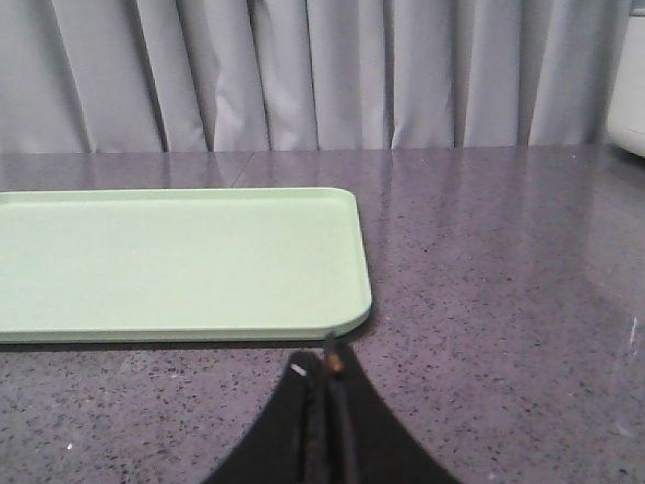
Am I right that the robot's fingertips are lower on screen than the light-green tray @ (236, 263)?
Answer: yes
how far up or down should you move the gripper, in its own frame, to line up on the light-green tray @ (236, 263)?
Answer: down 8.4 cm
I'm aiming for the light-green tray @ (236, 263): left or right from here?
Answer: left
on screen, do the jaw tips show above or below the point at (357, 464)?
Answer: above
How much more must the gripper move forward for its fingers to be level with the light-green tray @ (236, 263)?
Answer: approx. 27.0 cm
